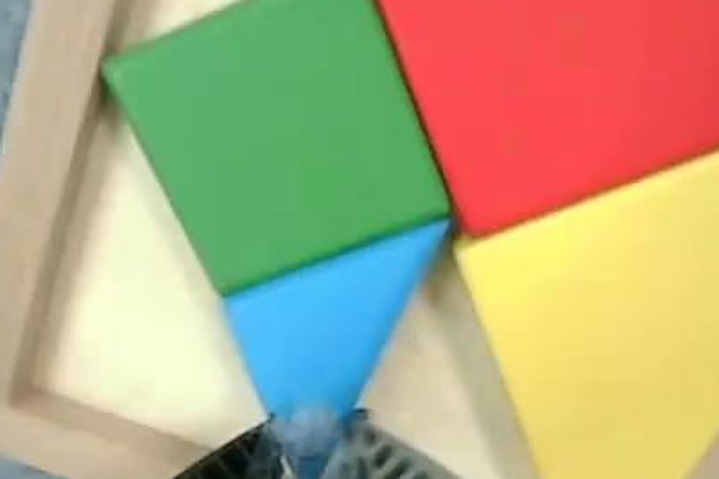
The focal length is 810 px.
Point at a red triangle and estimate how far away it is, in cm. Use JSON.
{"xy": [615, 40], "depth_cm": 9.8}
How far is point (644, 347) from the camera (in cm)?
11.6
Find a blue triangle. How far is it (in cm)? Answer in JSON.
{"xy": [329, 318], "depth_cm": 11.4}
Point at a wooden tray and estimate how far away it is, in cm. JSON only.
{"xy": [42, 165], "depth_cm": 11.3}
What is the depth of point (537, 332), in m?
0.116
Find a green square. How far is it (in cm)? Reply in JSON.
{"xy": [275, 121], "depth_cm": 10.5}
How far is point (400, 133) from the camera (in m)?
0.105
